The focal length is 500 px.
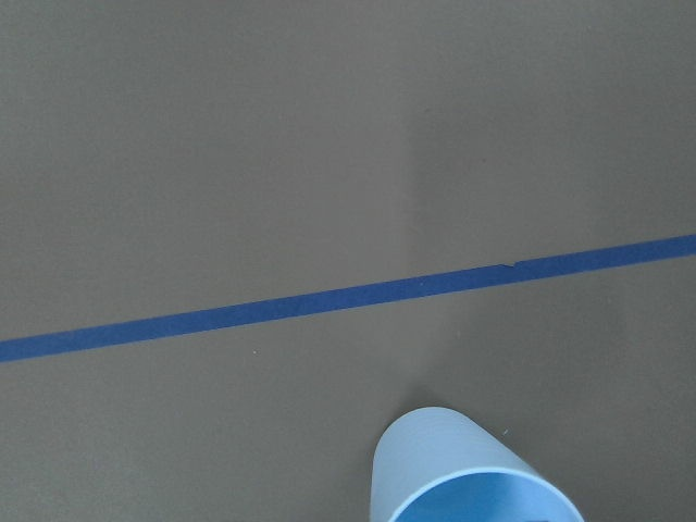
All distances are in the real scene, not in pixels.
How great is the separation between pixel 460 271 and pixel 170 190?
5.58 inches

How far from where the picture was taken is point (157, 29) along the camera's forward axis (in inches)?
8.90

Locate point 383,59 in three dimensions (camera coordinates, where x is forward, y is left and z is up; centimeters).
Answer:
(23.4, -1.6, 9.5)

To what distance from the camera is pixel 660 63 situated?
24.3 cm

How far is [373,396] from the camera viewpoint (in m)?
0.247

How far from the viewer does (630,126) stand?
0.800 ft

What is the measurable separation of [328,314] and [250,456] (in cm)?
7.9

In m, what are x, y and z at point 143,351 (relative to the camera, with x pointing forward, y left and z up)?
(0.238, 0.097, -0.042)

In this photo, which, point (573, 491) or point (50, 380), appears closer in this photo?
point (50, 380)

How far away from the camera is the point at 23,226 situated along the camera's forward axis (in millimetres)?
230

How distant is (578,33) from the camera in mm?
239

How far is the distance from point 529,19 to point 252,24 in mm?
129

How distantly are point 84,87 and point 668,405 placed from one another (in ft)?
1.056

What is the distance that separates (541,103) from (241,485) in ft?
0.768

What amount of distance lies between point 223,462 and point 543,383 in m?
0.162

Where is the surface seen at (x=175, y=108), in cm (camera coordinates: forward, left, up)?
(23.0, 7.8, 7.1)

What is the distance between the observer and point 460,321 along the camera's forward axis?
24.6 cm

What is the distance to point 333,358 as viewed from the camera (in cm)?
24.4

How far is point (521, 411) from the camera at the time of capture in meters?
0.253

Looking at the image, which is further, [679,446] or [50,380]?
[679,446]
